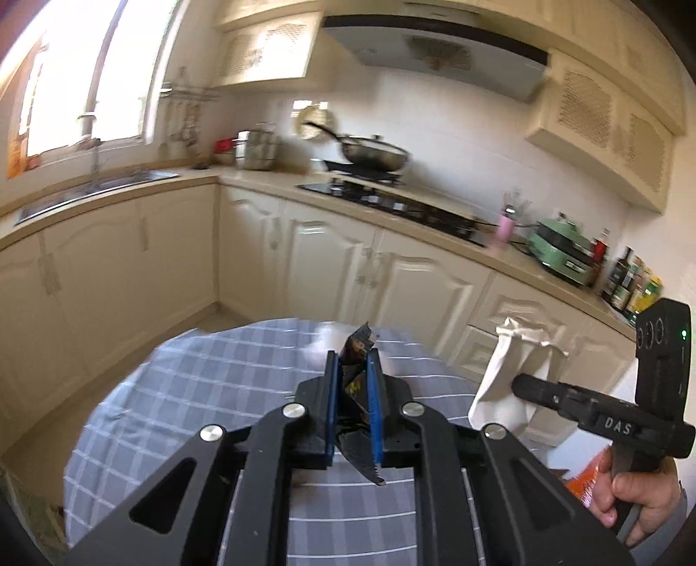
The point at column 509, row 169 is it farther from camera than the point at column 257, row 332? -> yes
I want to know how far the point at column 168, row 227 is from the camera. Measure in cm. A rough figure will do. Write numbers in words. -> ninety-three centimetres
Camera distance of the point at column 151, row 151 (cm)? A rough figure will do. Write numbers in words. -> one hundred nine centimetres
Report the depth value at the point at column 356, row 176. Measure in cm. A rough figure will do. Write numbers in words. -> one hundred centimetres
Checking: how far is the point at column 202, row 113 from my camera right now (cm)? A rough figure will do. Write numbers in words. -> one hundred twenty-six centimetres
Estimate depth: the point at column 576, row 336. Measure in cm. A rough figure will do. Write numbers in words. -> seventy-one centimetres
